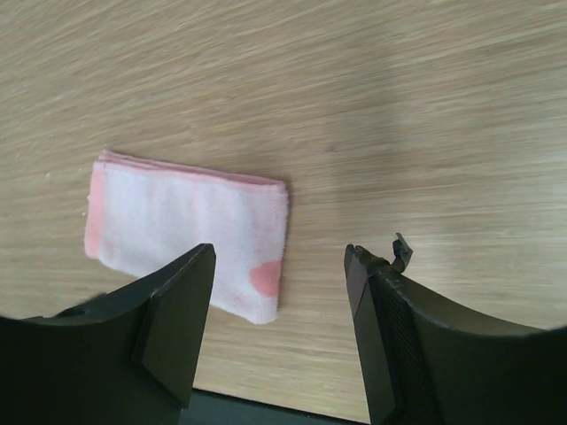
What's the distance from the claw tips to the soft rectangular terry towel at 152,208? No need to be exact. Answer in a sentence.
The distance separating the soft rectangular terry towel at 152,208 from the fingertips is 236 millimeters.
